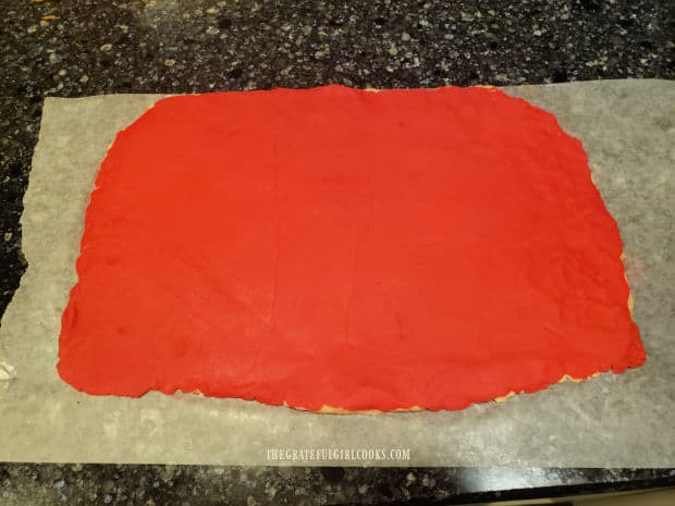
Let's figure out how wide the rolled out red dough is. Answer in a sentence. Answer: It measures about 224 mm.
How long is the rolled out red dough, measured along its longest visible side? Tell me briefly. Answer: around 380 mm
camera to the rolled out red dough distance pls
Answer in a sentence. Answer: Its depth is about 514 mm.
